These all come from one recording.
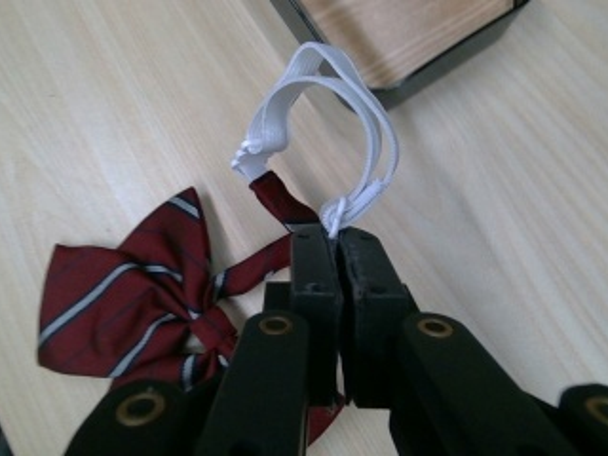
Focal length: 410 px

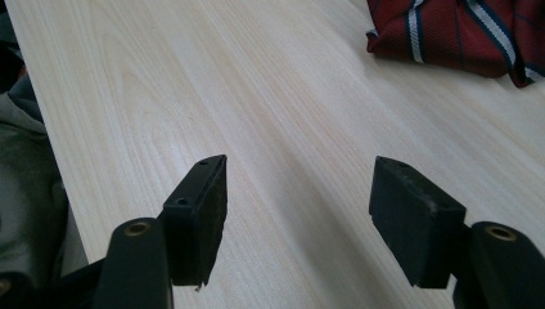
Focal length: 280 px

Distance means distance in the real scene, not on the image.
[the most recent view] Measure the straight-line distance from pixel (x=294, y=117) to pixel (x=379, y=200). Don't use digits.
Eight centimetres.
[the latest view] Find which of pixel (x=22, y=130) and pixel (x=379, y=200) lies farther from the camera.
Pixel (x=22, y=130).
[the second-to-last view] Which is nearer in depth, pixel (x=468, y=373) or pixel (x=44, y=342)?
Pixel (x=468, y=373).
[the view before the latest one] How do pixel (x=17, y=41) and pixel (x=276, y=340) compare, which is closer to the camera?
Pixel (x=276, y=340).
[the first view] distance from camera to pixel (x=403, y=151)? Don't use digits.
Twenty-one centimetres.
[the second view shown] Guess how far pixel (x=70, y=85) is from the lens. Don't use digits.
Twenty centimetres.
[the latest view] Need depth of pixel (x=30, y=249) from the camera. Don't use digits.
Twenty-two centimetres.
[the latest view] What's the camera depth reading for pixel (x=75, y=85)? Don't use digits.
Twenty centimetres.
